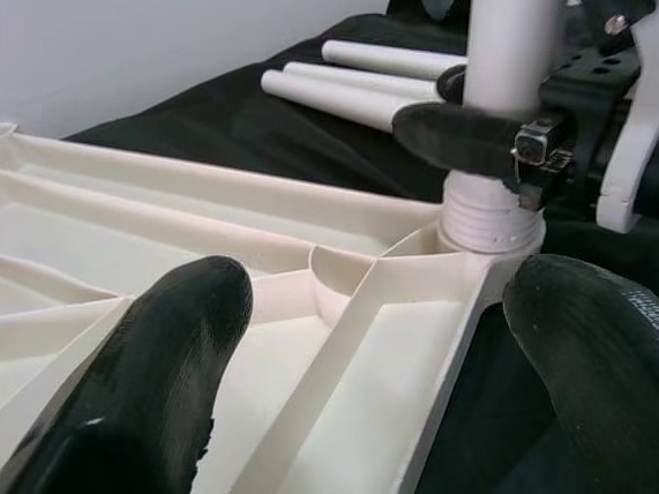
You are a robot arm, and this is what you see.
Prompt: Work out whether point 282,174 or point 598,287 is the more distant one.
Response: Looks like point 282,174.

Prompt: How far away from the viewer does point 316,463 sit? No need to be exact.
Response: 188 millimeters.

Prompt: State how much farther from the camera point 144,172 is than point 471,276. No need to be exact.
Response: About 152 millimeters.

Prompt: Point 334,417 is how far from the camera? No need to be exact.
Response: Around 204 millimeters.

